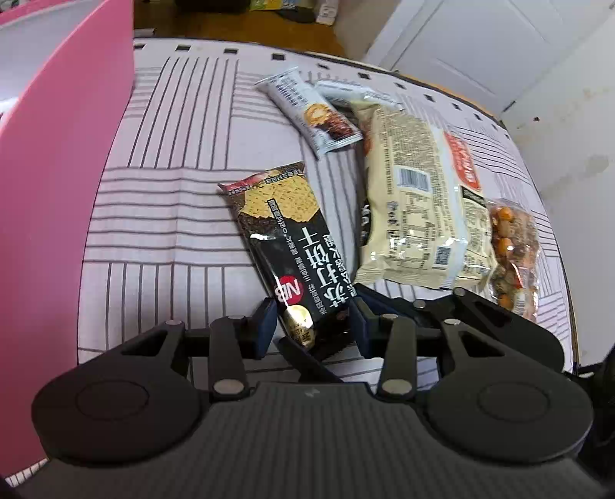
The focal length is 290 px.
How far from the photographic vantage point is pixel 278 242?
6.53 inches

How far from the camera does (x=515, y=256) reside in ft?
0.767

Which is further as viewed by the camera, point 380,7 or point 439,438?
point 380,7

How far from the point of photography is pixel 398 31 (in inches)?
35.96

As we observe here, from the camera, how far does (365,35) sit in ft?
3.356

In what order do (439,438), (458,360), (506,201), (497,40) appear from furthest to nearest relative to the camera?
(497,40) → (506,201) → (458,360) → (439,438)

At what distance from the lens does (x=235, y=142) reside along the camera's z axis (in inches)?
8.27

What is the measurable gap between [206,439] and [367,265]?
154 millimetres

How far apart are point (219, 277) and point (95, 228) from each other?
0.093 meters

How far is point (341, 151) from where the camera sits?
0.243 metres

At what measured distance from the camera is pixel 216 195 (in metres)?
0.187

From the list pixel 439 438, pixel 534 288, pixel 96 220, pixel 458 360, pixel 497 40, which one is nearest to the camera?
pixel 439 438

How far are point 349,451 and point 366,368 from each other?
0.140m

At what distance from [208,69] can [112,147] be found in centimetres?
12.8

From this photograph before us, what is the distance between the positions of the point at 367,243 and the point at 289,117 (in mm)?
130

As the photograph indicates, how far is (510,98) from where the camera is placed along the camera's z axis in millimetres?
1213

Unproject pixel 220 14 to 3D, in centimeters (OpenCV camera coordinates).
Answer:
(-43.4, -106.9, 101.7)

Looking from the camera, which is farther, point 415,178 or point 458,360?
point 415,178

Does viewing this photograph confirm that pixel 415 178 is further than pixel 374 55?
No

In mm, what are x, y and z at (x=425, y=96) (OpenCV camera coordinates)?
(166, -204, 358)

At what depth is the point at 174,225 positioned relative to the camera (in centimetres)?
17.0

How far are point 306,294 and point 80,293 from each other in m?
0.142

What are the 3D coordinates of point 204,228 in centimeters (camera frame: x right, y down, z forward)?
(-6.8, -0.5, 17.5)
